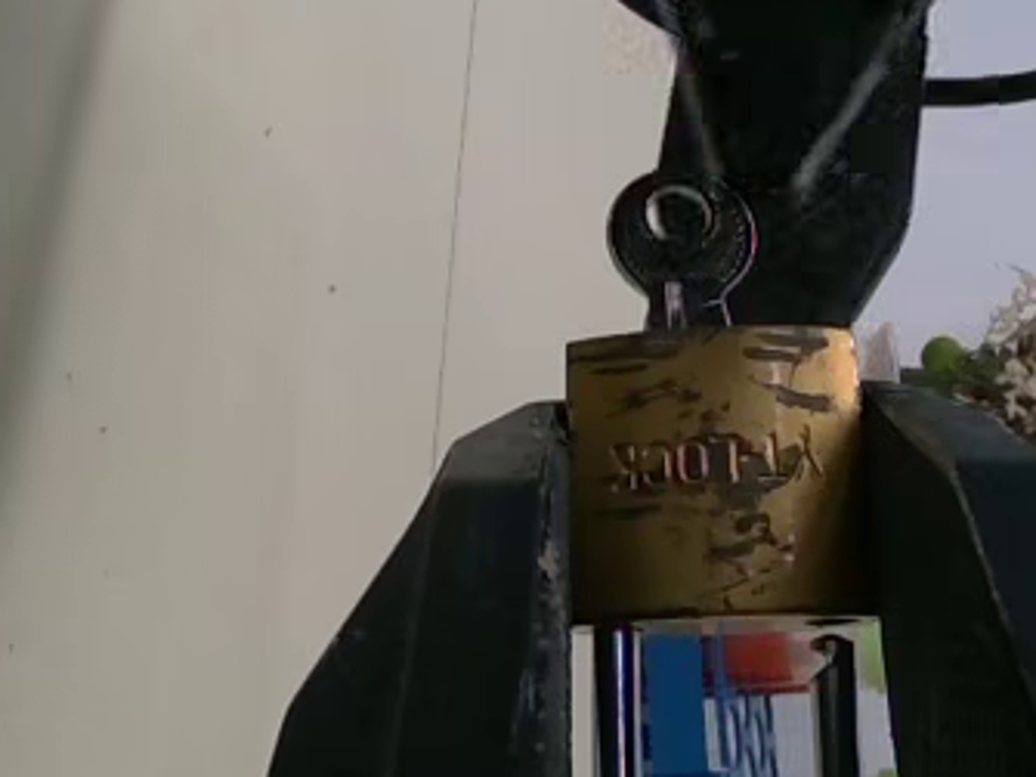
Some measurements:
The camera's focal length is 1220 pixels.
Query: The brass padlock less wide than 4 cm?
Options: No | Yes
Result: Yes
